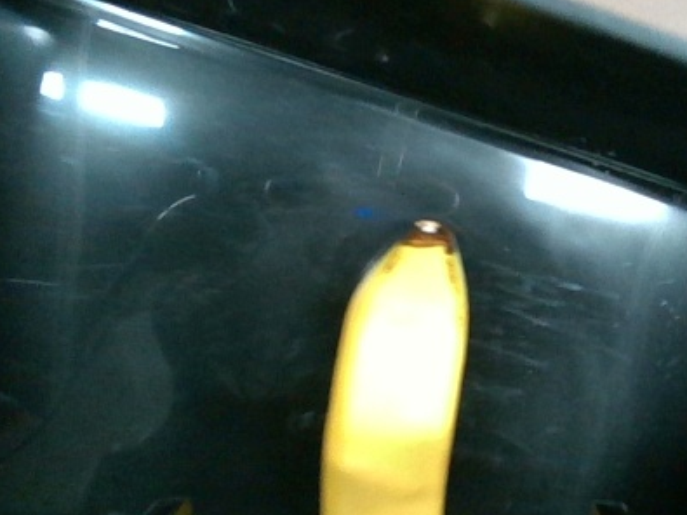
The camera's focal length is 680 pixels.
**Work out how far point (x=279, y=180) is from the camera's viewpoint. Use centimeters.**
21.6 centimeters

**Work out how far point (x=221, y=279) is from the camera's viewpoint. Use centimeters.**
22.0 centimeters

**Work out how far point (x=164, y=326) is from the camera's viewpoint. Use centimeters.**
22.3 centimeters

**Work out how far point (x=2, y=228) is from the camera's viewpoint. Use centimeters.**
22.3 centimeters

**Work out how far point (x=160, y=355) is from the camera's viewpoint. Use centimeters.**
22.4 centimeters

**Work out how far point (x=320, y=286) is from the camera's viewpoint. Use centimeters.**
21.8 centimeters

